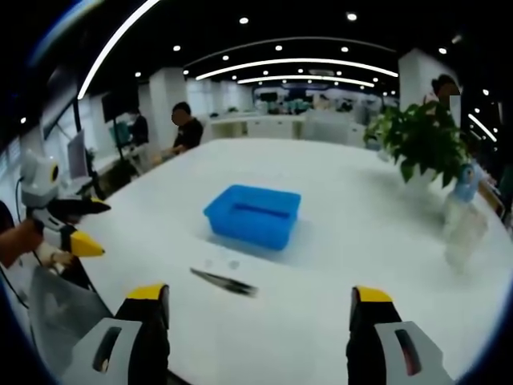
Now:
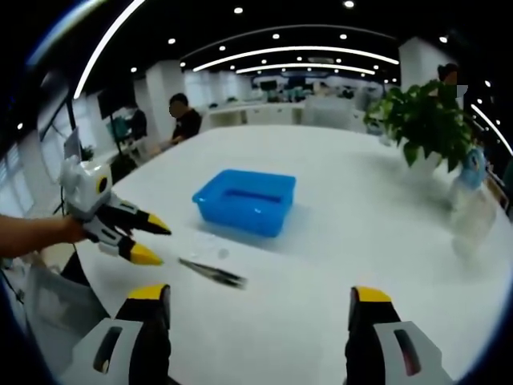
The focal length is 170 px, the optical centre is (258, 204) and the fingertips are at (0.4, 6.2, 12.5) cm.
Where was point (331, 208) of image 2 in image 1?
[333, 222]
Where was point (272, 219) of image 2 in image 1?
[279, 233]
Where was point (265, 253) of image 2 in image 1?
[273, 265]
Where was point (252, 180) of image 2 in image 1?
[260, 196]
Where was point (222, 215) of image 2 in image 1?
[232, 228]
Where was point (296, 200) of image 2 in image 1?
[301, 215]
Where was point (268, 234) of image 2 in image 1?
[275, 247]
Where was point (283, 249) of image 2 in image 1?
[289, 261]
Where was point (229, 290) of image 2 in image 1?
[241, 298]
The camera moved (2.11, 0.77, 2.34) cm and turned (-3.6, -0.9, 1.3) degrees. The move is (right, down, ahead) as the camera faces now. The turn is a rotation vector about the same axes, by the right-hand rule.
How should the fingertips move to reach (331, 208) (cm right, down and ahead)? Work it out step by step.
Same point in image 1: (333, 222)
Lens distortion: small
With the camera's turn undone = (333, 222) rotated by (3.6, 0.9, -1.3) degrees = (336, 210)
Disparity in x = 336 - 331 = 5 px, too small to triangulate
Depth ≈ 32.4 cm
Right of the camera ≈ 14.8 cm
Down from the camera ≈ 0.8 cm
Offset = (right, down, depth) - fingertips = (14.8, 0.8, 32.4) - (0.4, 6.2, 12.5) = (14.4, -5.4, 19.9) cm
Between the fingers? no
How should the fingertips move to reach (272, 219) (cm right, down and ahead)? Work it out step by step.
Same point in image 1: (279, 233)
Lens distortion: too large to triangulate
Depth ≈ 25.3 cm
Right of the camera = (x - centre x) · depth / focal length = (272 - 258) · 25.3 / 170 = 2.1 cm
Down from the camera = (y - centre y) · depth / focal length = (219 - 204) · 25.3 / 170 = 2.2 cm
Offset = (right, down, depth) - fingertips = (2.1, 2.2, 25.3) - (0.4, 6.2, 12.5) = (1.7, -4.0, 12.8) cm
Between the fingers? no
